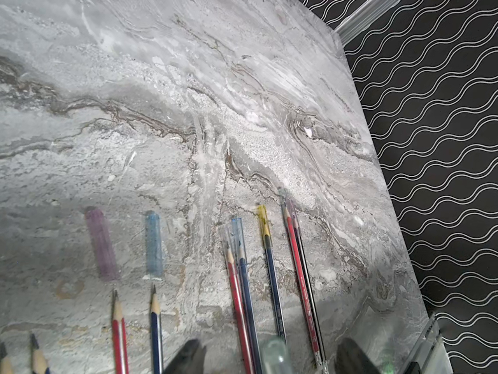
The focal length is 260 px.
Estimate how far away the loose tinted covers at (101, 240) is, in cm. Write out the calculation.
Real size ≈ 4.8 cm
Edge pixels: (93, 208), (111, 280)
Apparent size = sqrt((111 - 93)^2 + (280 - 208)^2) = 74 px
Depth = focal length * real size / apparent size = 260 * 4.8 / 74 = 16.9 cm
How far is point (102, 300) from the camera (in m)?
0.173
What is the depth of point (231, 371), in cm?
22.4
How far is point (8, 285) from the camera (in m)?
0.144
